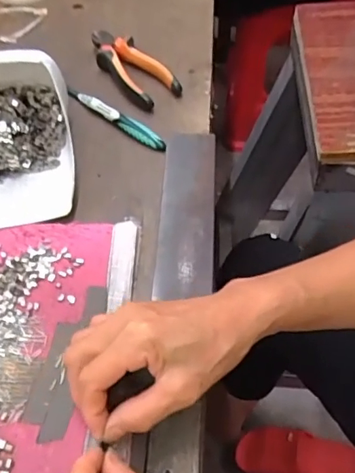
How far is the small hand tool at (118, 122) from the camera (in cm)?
56.4
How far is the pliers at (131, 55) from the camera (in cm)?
61.0
